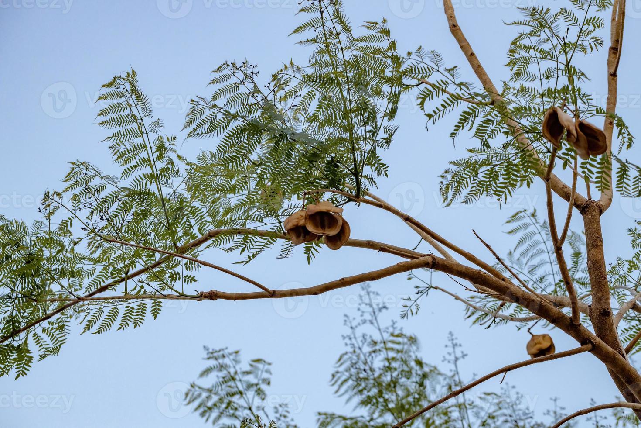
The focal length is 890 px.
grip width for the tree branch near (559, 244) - 11 mm
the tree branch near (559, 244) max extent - 242 mm
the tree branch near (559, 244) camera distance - 1196 mm
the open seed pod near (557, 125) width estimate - 47 mm
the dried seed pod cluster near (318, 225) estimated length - 81 mm
